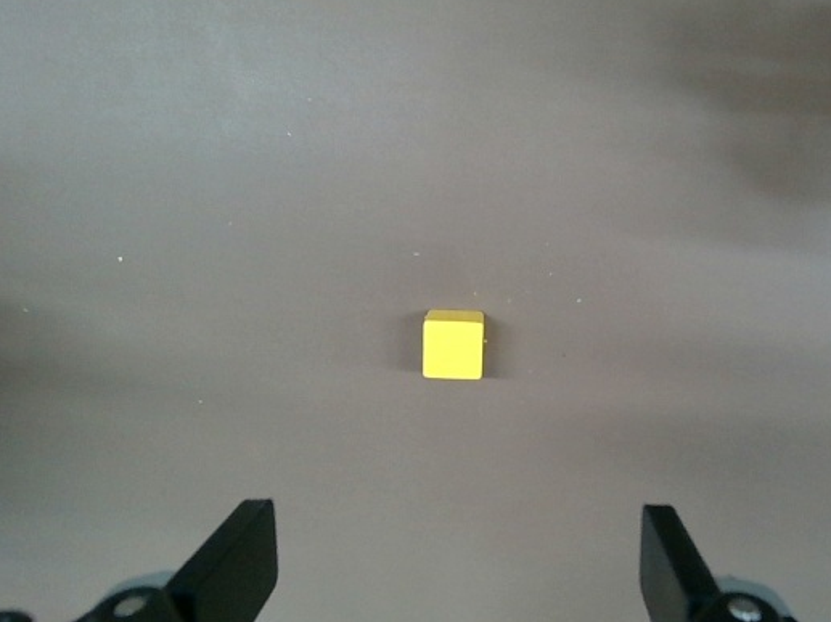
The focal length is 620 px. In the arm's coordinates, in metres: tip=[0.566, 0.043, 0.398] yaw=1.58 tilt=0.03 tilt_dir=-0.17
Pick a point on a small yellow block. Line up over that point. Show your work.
Small yellow block: at (454, 331)
Spot straight below the gripper: (491, 296)
Error right in the image ≈ -0.030 m
Error up in the image ≈ -0.023 m
Image right, in the arm's axes = (cos(yaw), sin(yaw)) = (cos(1.58), sin(1.58)) = (-0.009, 1.000)
Image up, in the arm's axes = (-sin(yaw), cos(yaw)) = (-1.000, -0.009)
Move = error right * image right + error up * image up = -0.030 * (-0.009, 1.000) + (-0.023) * (-1.000, -0.009) = (0.023, -0.030) m
Goal = tip + move = (0.566, 0.043) + (0.023, -0.030) = (0.589, 0.013) m
Distance to move = sqrt(0.023^2 + (-0.030)^2) = 0.038 m
Lined up before the move (within 0.02 m)? 0.038 >= 0.02, so no
